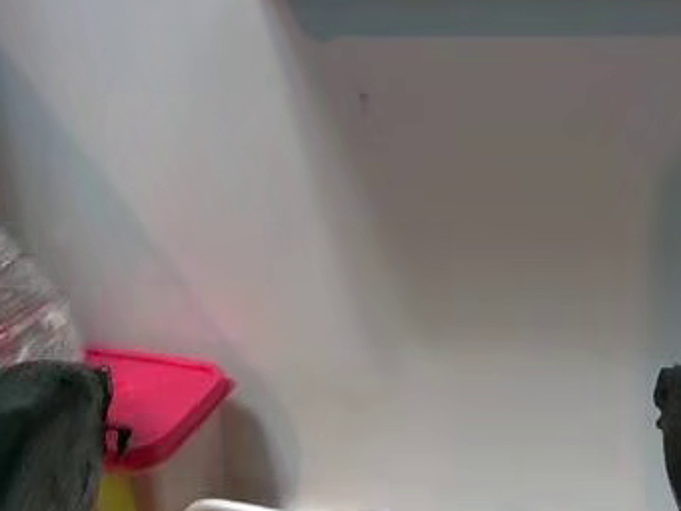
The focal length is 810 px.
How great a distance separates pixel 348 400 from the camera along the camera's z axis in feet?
0.89

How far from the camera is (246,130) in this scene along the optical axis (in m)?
0.27

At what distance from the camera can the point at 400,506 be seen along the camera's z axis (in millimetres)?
270

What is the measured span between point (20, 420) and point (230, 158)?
0.665 ft

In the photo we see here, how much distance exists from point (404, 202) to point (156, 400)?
10.1 centimetres

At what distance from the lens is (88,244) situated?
0.30 m

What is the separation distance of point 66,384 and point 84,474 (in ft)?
0.04

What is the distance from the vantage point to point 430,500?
266 millimetres

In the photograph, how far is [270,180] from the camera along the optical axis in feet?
0.87

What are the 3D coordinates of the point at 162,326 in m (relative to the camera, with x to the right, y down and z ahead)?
(-0.066, 0.027, 0.298)

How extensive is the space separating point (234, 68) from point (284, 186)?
0.04 metres

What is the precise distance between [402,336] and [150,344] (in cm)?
10.1

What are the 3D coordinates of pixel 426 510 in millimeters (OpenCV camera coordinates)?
(29, 86, 267)

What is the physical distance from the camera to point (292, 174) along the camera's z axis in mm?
262

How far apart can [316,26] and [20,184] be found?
0.13 m

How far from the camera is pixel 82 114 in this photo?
29.4 cm

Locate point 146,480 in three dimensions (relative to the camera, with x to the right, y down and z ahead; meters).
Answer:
(-0.059, 0.069, 0.243)

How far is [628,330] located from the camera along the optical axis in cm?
23.1
